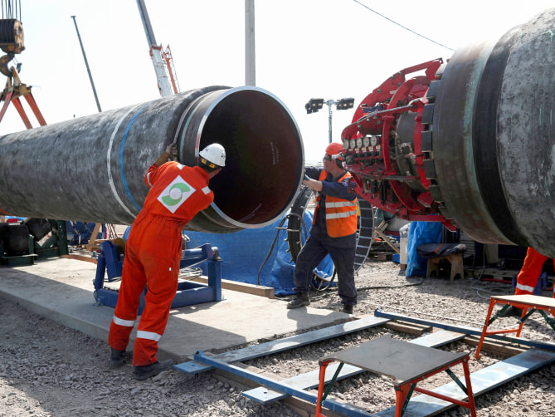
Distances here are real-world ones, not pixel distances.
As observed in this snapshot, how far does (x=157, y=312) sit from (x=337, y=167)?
265 cm

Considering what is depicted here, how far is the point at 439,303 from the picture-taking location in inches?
261

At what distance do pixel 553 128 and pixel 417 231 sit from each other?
7.75 meters

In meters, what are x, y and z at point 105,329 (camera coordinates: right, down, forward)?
(-1.54, 1.08, 4.45)

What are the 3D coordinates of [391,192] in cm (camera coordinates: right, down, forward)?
(52, -7, 229)

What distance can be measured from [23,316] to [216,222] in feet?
10.4

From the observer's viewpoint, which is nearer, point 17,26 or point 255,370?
point 255,370

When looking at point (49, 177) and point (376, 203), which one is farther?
point (49, 177)

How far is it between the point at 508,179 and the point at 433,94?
14.0 inches

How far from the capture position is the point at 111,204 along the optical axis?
13.0ft

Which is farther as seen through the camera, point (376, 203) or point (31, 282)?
point (31, 282)

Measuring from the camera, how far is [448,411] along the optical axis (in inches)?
119

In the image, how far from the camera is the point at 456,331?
14.8 feet

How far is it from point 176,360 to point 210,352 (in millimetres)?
262

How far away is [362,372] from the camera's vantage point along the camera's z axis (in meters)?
3.65

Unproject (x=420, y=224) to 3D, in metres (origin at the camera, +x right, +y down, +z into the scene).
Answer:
(2.50, 0.28, 8.83)

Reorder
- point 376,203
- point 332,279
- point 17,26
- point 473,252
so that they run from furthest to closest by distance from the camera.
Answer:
point 473,252, point 332,279, point 17,26, point 376,203

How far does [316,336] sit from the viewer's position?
4.29 metres

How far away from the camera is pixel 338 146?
5610 millimetres

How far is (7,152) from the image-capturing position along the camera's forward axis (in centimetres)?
502

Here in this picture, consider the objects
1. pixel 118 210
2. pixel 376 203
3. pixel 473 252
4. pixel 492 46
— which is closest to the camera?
pixel 492 46

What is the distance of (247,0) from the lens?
8.52 metres

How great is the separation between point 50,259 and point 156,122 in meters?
6.23
